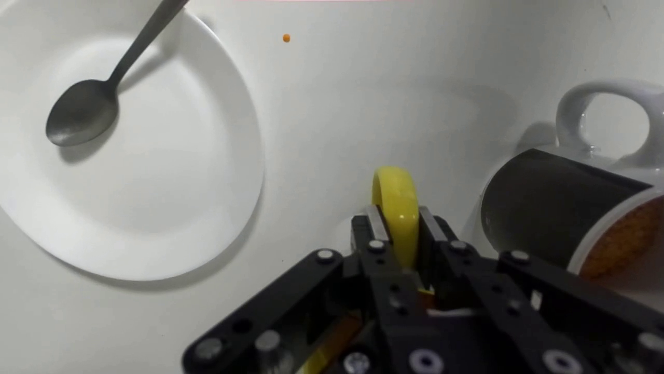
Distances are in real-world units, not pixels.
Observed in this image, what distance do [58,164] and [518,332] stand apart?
0.278 metres

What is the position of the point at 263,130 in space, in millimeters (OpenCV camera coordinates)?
(-41, -37, 231)

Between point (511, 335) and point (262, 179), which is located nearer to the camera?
point (511, 335)

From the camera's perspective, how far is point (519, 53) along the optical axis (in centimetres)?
21.3

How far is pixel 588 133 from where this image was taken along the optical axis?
224mm

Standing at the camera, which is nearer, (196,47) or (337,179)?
(196,47)

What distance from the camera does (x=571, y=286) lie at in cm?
10.4

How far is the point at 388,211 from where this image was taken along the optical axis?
0.518 ft

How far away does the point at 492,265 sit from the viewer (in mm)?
120

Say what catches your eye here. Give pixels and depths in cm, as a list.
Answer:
- black-and-white mug (557, 208): 16.6 cm
- round white plate (161, 171): 23.8 cm
- grey metal spoon (84, 112): 21.5 cm
- yellow-handled white mug (399, 192): 16.4 cm

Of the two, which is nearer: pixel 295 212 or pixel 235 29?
pixel 235 29

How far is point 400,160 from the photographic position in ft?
0.765

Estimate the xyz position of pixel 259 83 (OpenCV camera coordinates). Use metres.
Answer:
(-0.043, -0.065, 0.223)

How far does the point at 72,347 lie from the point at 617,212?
0.369 metres

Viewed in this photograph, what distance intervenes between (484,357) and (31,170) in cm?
28.3

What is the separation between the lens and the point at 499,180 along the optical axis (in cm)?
22.5

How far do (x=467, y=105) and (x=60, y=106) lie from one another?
0.250 m

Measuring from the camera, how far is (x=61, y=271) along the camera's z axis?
0.874ft
